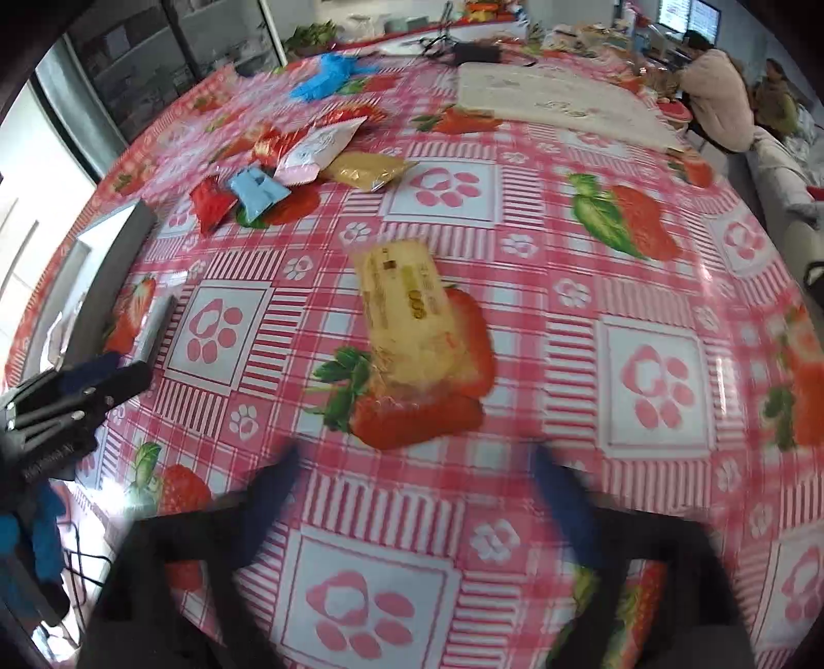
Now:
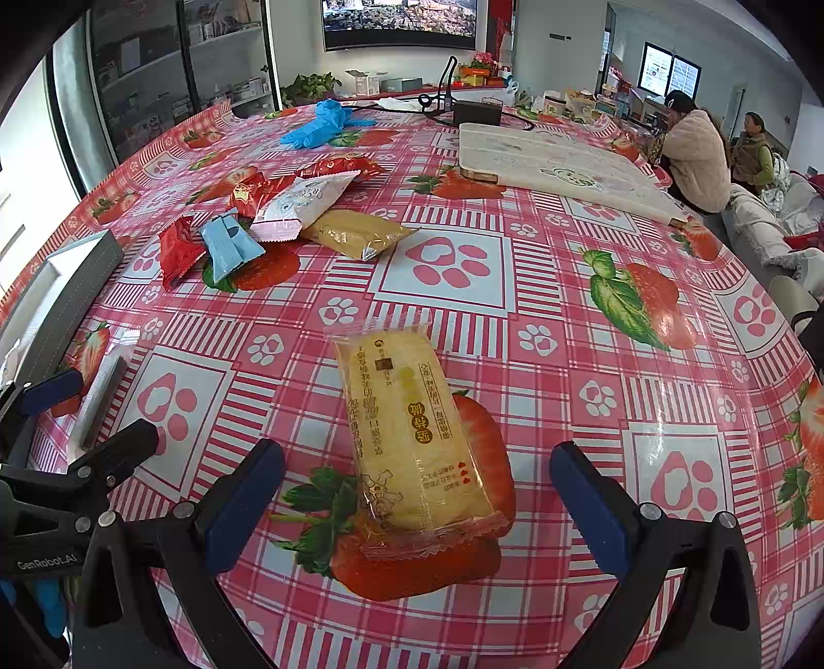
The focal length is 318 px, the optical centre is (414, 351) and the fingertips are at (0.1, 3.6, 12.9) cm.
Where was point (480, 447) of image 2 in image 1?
[465, 324]
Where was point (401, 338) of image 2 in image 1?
[404, 245]
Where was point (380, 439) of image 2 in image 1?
[386, 318]
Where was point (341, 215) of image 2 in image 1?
[353, 157]
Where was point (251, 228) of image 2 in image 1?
[275, 175]
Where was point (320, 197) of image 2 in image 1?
[333, 143]
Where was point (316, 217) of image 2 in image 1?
[331, 160]
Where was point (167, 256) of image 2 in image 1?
[202, 208]
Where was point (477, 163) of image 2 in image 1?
[475, 101]
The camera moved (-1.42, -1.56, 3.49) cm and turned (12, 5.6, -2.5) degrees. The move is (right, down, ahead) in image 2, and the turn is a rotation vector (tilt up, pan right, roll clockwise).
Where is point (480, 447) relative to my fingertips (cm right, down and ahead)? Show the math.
Same point in image 1: (465, 324)
Lens distortion: too large to triangulate
Depth ≈ 11.3 cm
Right of the camera ≈ 2.4 cm
Down from the camera ≈ 3.6 cm
From the fingertips = (right, down, depth) - fingertips = (2.4, 3.6, 11.3) - (0.1, 3.6, 12.9) = (2.3, 0.0, -1.6) cm
Between the fingers? maybe
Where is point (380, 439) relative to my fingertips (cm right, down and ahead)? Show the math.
Same point in image 1: (386, 318)
Lens distortion: small
Without the rotation = (386, 318) rotated by (-12, -5.6, 2.5) degrees = (354, 383)
Parallax in y = 383 - 439 = -56 px
Pixels from centre = 383 - 351 = 32 px
Depth = (focal length · move down - pixels from centre · move ahead) / parallax = (318 · (-1.56) - 32 · 3.49) / (-56) = (-496.08 - 111.68) / (-56) = -607.76 / (-56) = 10.9 cm
Right of the camera = (x - centre x) · depth / focal length = (380 - 414) · 10.9 / 318 = -1.2 cm
Down from the camera = (y - centre y) · depth / focal length = (439 - 351) · 10.9 / 318 = 3.0 cm
From the fingertips = (right, down, depth) - fingertips = (-1.2, 3.0, 10.9) - (0.1, 3.6, 12.9) = (-1.3, -0.6, -2.0) cm
Between the fingers? maybe
